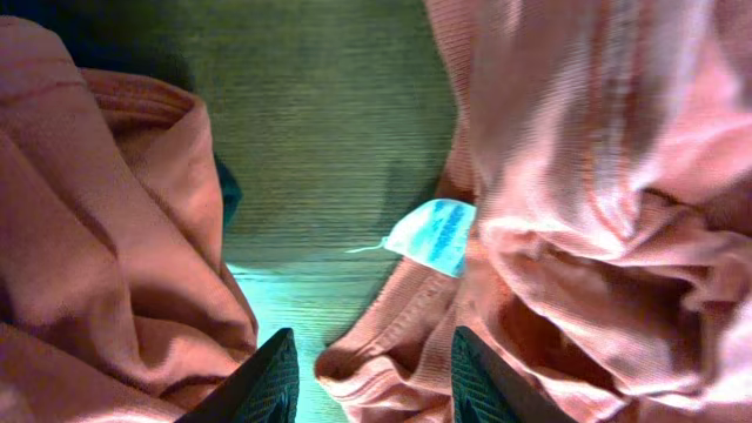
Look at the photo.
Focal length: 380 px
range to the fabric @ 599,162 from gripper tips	7.0 cm.
